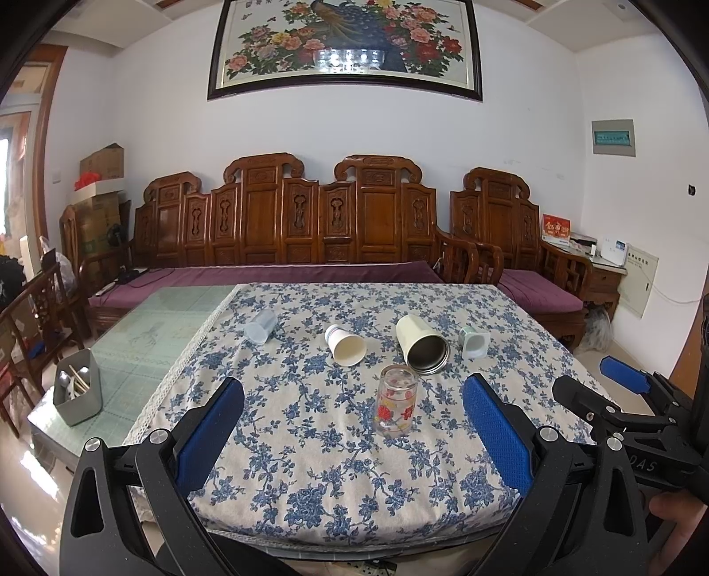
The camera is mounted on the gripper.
farther one between the spot at (153, 383) and the pale blue plastic cup seen at (262, 326) = the pale blue plastic cup seen at (262, 326)
the spot at (332, 136) minus the flowered tablecloth seen at (283, 398) depth = 975 mm
the cream metal tumbler z distance from camera = 542 mm
3D dist the table seen at (310, 496) to the spot at (134, 285) = 1588 mm
